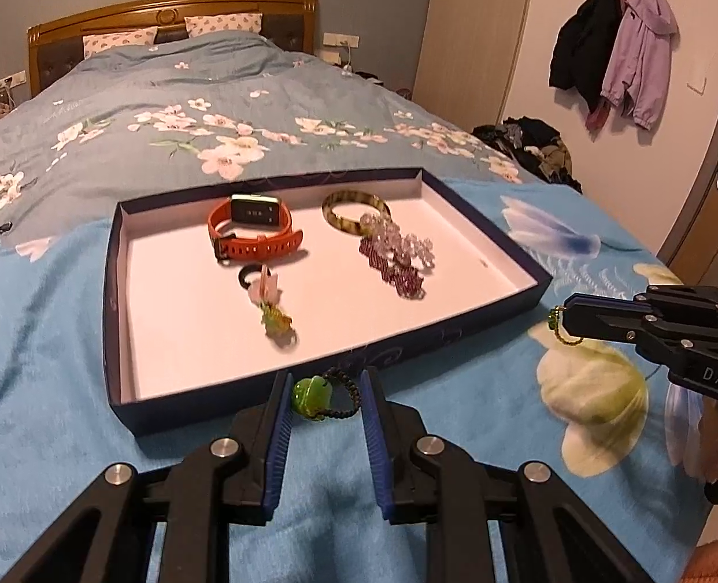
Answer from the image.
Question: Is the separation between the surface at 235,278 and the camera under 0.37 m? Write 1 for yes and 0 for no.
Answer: 1

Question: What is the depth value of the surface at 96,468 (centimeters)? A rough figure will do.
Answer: Around 12 cm.

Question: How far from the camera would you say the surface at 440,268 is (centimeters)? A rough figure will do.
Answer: Around 28 cm.

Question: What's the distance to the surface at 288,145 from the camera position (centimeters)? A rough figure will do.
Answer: Around 59 cm.

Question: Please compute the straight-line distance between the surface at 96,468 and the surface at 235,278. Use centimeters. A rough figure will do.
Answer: Around 15 cm.

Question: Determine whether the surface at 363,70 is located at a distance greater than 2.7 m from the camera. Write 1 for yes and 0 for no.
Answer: 0

